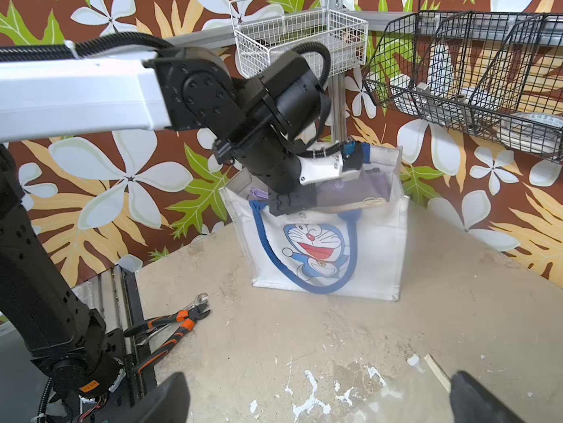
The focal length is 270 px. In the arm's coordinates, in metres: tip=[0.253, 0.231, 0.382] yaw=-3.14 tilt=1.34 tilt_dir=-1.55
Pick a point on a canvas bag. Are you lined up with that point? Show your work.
Canvas bag: pixel (377, 252)
Where the gripper would land if lowered straight down: below the image
Error right in the image ≈ 0.079 m
Error up in the image ≈ 0.307 m
Image right, in the arm's axes = (cos(yaw), sin(yaw)) = (cos(-3.14), sin(-3.14)) = (-1.000, -0.002)
Image up, in the arm's axes = (-sin(yaw), cos(yaw)) = (0.002, -1.000)
Move = error right * image right + error up * image up = 0.079 * (-1.000, -0.002) + 0.307 * (0.002, -1.000) = (-0.078, -0.307) m
New position = tip + move = (0.253, 0.231) + (-0.078, -0.307) = (0.175, -0.076) m
Distance to move = sqrt((-0.078)^2 + (-0.307)^2) = 0.317 m
Lined up (within 0.02 m)? 0.317 >= 0.02, so no
